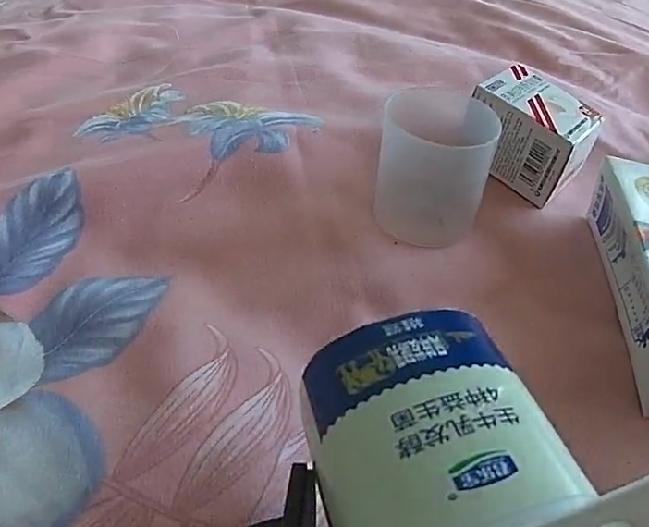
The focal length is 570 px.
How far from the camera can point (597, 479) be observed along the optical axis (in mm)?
158

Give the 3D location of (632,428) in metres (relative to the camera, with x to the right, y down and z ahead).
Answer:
(0.109, 0.055, 0.172)

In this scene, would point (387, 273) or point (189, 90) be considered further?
point (189, 90)

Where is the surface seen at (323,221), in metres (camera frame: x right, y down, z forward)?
(-0.001, -0.018, 0.247)

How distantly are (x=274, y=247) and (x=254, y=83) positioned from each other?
137 millimetres

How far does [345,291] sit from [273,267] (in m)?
0.031

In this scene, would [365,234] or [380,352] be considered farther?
[365,234]

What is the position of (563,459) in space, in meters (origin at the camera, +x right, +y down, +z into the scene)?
(0.040, 0.032, 0.084)

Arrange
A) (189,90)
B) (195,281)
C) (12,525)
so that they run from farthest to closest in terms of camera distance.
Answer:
(189,90), (195,281), (12,525)

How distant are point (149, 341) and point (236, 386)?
0.039 meters

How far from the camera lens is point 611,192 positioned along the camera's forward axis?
0.228 metres

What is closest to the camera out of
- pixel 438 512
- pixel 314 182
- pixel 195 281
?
pixel 438 512

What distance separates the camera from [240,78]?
333 mm

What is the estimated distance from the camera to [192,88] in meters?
0.325

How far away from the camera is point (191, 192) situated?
0.837 feet

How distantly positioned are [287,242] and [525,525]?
18.0cm

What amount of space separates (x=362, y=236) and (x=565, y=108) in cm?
12.0

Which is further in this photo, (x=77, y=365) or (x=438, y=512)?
(x=77, y=365)

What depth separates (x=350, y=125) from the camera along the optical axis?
0.293 metres

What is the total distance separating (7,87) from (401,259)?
31.0cm

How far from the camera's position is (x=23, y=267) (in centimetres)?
22.5

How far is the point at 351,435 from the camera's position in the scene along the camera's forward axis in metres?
0.096

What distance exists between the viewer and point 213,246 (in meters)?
0.235
